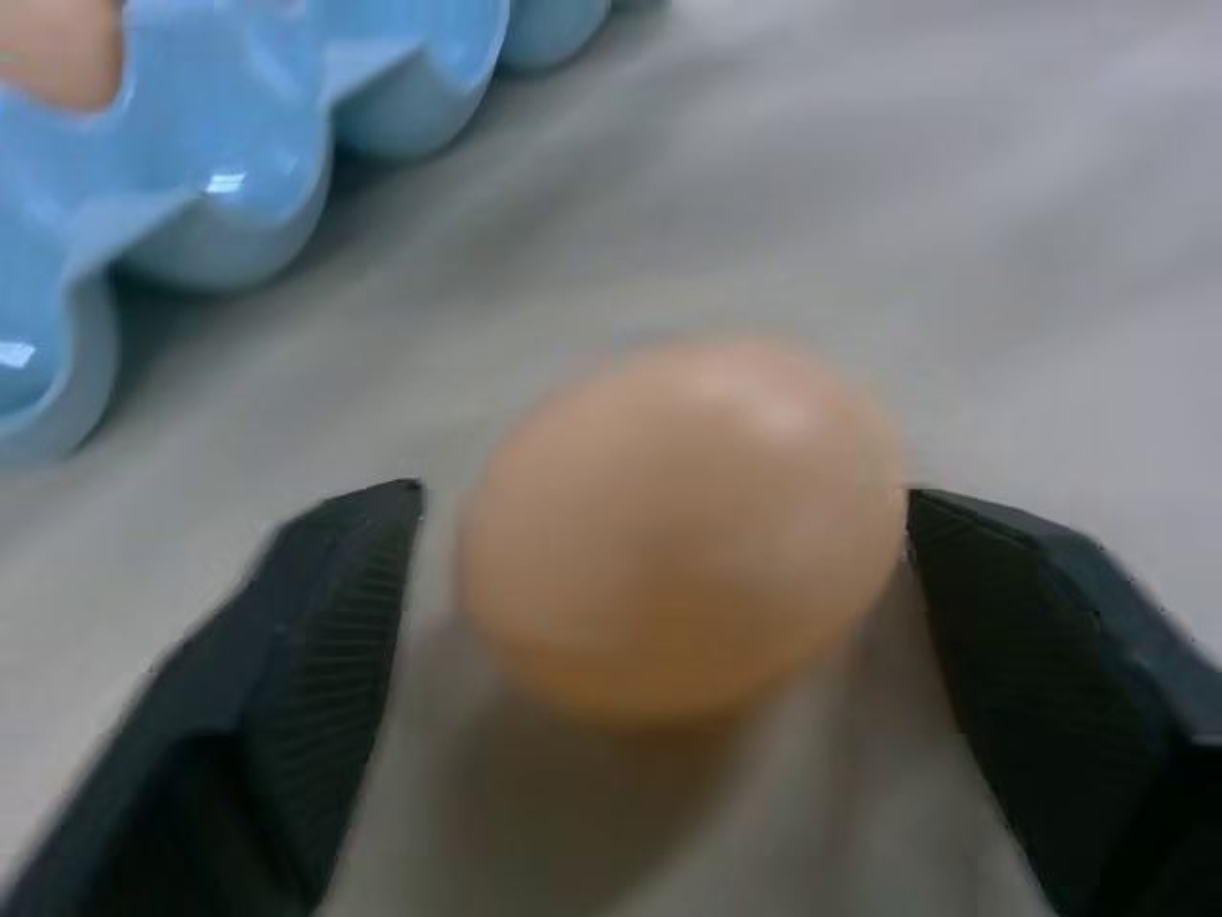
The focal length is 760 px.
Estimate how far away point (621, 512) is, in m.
0.08
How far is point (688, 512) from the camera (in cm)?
8.0
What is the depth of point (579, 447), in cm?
9.0
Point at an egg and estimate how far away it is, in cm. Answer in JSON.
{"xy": [680, 530], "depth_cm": 7.9}
